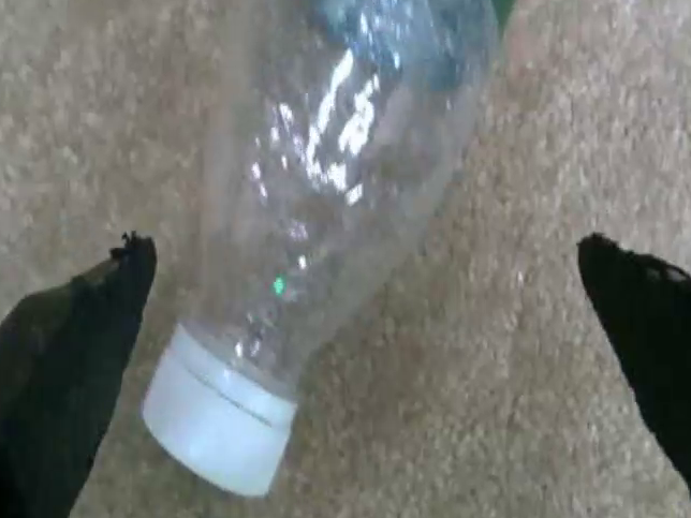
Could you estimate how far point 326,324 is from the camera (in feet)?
0.437

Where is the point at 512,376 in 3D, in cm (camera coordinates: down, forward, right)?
(2.5, 15.0, 4.8)

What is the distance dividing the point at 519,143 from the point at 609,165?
0.030 metres

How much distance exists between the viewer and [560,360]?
6.05 inches

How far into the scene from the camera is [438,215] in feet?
0.503

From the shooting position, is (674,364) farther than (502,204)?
No

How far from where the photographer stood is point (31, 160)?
13.5cm

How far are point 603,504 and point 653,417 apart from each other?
0.060 m

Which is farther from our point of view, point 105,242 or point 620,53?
point 620,53

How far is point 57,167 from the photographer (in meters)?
0.136

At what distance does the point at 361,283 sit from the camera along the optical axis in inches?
5.28

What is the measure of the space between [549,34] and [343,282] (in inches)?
3.76

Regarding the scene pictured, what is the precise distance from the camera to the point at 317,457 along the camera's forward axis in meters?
0.138

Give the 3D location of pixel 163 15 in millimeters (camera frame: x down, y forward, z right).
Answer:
(-52, 146, -52)

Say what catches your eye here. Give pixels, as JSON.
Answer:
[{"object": "clear bottle", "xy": [348, 137]}]

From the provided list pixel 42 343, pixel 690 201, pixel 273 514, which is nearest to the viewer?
pixel 42 343

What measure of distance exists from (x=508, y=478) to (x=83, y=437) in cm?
11.0

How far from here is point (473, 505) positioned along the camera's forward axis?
144mm
